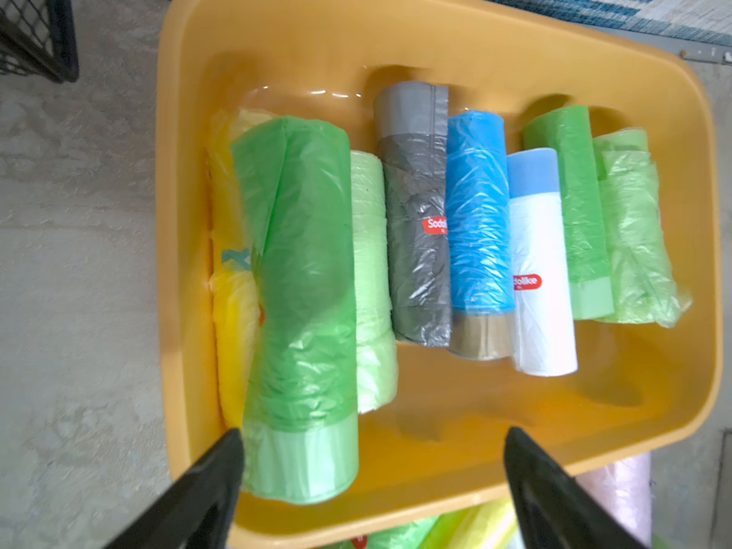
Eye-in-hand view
Q: How far is the dark green roll near x=302, y=295 from me, looking through this camera?
A: 5.0 inches.
Q: How far is the spot at x=99, y=349 from me, looking through this camera?
A: 6.9 inches.
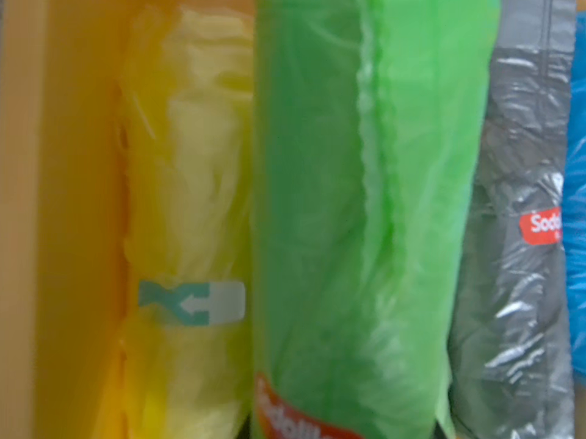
Q: How far is the yellow roll near x=187, y=178 from me, looking through this camera?
A: 4.1 inches.
Q: How far is the bright green roll near x=364, y=178 from me, looking through this camera?
A: 2.2 inches.
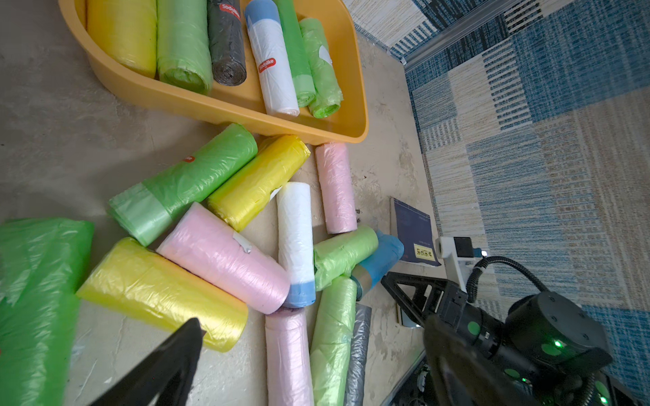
Q: How far is the green roll near x=190, y=179 from me, looking through this camera?
A: 8.3 inches.
Q: How far is the spot at x=425, y=168 from me, looking through this camera?
A: 28.5 inches.
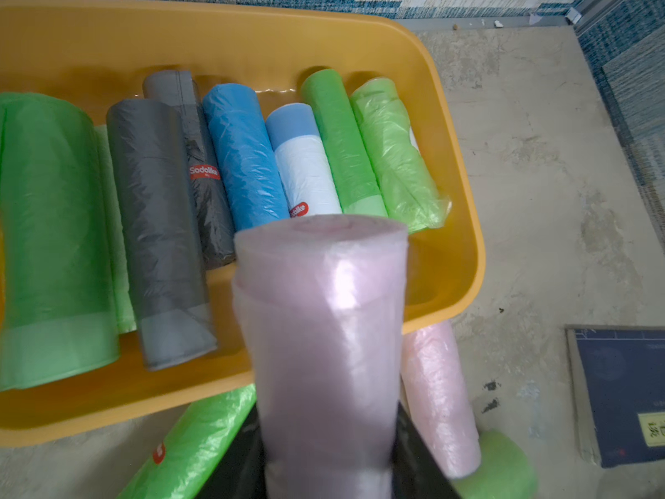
Q: How far is the storage box near x=201, y=30 from me, looking through this camera?
A: 7.9 inches.
Q: How far is the spot at x=137, y=30 from me, looking through this camera?
A: 7.4 inches.
